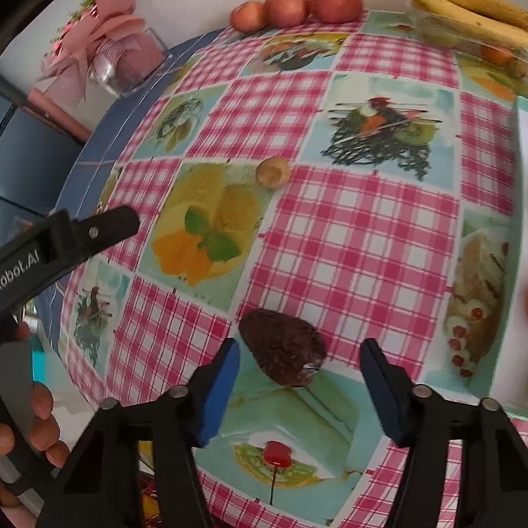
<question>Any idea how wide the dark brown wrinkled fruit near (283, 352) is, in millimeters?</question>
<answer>Roughly 34 mm.</answer>
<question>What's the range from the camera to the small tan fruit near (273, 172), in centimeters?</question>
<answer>Roughly 15.4 cm.</answer>
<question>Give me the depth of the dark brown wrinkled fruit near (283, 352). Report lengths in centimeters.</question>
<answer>Roughly 11.8 cm.</answer>
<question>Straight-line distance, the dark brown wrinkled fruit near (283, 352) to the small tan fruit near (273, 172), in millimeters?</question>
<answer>Roughly 113 mm.</answer>
